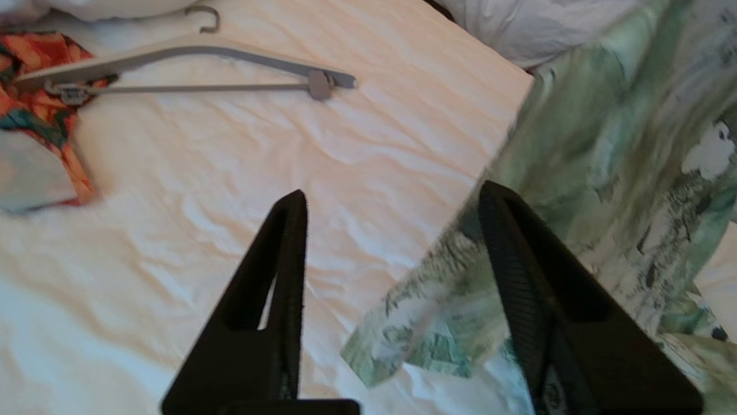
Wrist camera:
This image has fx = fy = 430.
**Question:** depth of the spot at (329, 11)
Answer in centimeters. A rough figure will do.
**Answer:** 76 cm

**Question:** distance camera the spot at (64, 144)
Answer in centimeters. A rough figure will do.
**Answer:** 45 cm

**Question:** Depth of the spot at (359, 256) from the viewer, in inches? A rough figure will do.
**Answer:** 19 in

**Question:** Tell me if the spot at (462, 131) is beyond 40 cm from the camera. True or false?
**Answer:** true

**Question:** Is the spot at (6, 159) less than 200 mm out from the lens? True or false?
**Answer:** false

